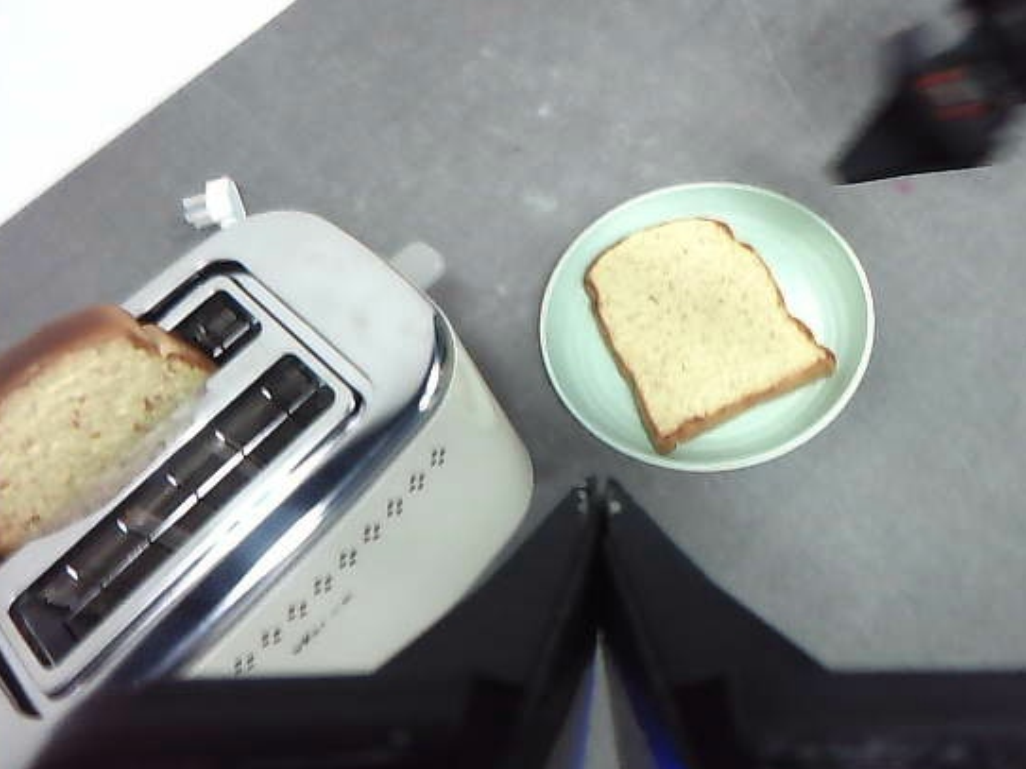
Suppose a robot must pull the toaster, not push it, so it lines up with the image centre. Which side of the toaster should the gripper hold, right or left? right
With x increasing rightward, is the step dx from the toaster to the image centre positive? yes
